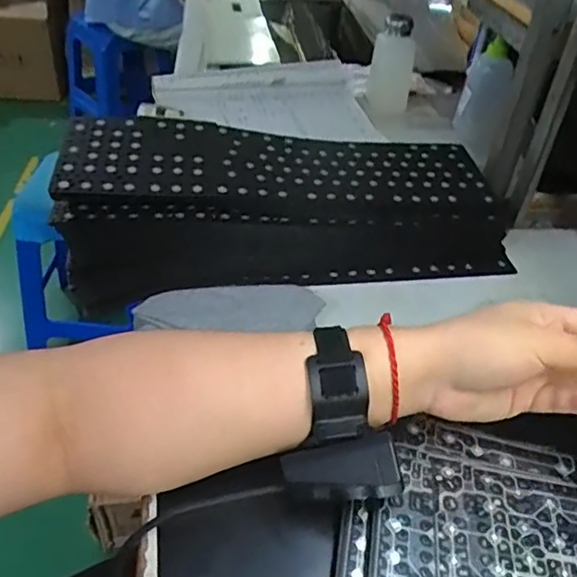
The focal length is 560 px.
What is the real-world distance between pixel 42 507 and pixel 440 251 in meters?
0.495

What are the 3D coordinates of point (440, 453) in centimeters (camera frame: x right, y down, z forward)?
(10.4, 11.3, 38.4)

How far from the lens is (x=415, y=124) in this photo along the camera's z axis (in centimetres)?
93.6

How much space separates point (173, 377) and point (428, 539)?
180 mm

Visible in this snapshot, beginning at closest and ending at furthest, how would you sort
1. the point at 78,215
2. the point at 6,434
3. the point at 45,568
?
the point at 6,434 → the point at 78,215 → the point at 45,568

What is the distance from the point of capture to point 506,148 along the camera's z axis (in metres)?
0.647

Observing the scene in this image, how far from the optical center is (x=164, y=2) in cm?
236.1

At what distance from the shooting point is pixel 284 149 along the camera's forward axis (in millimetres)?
624

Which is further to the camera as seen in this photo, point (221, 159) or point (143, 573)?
point (221, 159)

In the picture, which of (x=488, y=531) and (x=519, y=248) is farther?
(x=519, y=248)

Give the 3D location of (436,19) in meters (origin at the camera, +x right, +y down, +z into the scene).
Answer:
(0.343, -0.625, 1.304)

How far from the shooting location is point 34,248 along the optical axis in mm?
1315

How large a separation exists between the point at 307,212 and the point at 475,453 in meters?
0.283

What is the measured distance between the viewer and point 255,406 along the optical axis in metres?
0.338

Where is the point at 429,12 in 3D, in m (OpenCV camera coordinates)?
(0.333, -0.655, 1.332)

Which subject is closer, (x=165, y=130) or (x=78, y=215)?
(x=78, y=215)

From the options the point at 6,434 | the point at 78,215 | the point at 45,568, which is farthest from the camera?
the point at 45,568

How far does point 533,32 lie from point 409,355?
0.408 metres

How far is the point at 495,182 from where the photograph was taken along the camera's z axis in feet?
2.254

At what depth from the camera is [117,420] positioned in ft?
1.100

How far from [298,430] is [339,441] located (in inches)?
1.07

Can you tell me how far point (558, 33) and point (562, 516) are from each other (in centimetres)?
45.5

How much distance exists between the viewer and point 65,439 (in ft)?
1.081
